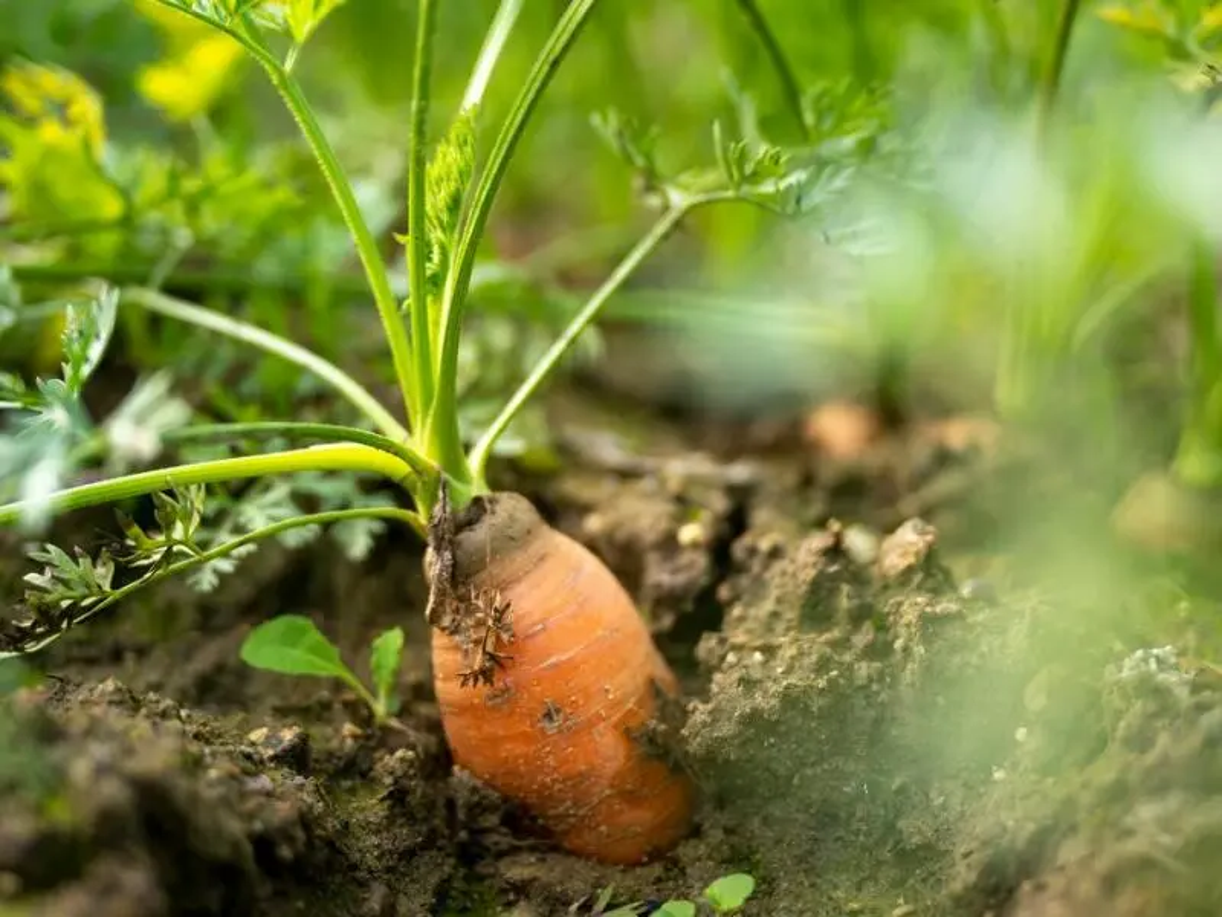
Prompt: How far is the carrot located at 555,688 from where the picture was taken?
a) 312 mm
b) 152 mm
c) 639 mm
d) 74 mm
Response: a

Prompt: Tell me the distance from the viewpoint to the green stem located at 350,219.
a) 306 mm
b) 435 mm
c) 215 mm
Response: a

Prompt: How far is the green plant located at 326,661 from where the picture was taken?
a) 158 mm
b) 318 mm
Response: b

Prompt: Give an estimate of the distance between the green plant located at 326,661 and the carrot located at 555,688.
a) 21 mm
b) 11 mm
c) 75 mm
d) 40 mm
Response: d

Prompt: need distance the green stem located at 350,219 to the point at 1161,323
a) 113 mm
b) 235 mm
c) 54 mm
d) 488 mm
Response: b

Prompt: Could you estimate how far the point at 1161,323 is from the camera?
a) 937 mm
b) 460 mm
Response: b

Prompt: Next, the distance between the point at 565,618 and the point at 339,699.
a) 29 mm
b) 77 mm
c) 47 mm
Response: c

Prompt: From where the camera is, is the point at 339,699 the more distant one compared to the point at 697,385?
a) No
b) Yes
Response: a

